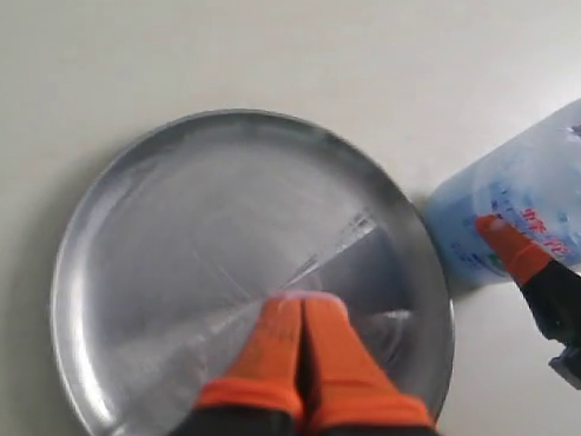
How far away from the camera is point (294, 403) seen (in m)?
0.080

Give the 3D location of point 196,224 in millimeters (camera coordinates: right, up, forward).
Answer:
(-61, -4, 380)

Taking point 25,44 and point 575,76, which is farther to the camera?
point 575,76

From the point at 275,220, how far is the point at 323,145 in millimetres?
69

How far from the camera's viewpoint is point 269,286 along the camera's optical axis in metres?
0.385

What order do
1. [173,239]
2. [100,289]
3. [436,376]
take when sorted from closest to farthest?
[100,289], [173,239], [436,376]

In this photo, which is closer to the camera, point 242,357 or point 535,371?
point 242,357

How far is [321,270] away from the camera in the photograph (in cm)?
40.2

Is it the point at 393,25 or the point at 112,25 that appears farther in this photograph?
the point at 393,25

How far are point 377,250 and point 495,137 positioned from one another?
0.170m

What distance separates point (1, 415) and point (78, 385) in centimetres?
3.9

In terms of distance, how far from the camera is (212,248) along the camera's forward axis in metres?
0.379

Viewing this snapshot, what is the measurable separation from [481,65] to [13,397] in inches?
17.73

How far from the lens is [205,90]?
416mm

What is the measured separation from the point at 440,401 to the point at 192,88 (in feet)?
0.896

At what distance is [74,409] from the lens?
1.028 ft

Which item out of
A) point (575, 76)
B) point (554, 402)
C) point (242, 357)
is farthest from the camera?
point (575, 76)

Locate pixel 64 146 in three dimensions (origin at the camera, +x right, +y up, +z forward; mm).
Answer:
(-142, 45, 368)

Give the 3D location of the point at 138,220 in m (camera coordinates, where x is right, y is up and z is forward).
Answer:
(-0.095, -0.002, 0.365)

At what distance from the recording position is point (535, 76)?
54.8 cm

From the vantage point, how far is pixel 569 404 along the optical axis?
0.437 metres

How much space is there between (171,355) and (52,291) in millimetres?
77

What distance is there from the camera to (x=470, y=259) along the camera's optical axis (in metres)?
0.387
